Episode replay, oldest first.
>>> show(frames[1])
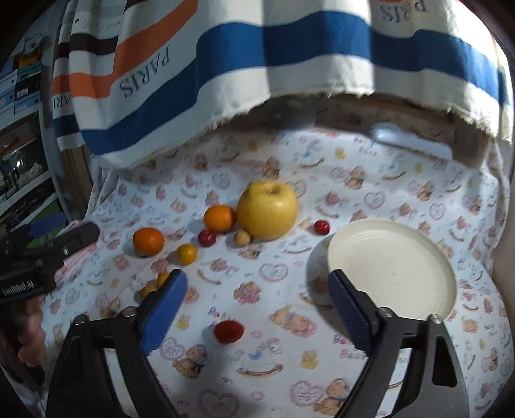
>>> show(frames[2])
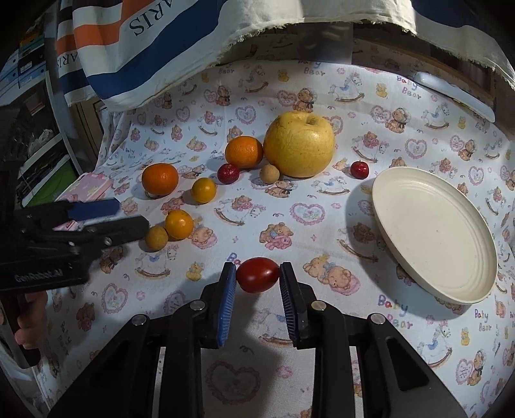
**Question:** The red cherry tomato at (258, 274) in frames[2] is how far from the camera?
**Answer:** Somewhere near 0.118 metres.

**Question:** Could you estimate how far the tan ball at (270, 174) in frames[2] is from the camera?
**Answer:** 0.226 metres.

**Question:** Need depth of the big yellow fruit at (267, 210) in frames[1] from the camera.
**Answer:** It's 0.254 metres away.

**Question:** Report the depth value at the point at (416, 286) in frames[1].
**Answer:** Roughly 0.180 metres.

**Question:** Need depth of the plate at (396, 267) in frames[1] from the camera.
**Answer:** Approximately 0.212 metres.

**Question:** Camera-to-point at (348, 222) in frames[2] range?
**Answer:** The depth is 0.185 metres.

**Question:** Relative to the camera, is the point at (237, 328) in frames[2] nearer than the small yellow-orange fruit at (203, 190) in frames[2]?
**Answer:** Yep

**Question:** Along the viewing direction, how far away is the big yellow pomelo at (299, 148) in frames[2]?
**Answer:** The depth is 0.201 metres.

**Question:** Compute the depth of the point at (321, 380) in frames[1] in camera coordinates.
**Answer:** Roughly 0.120 metres.

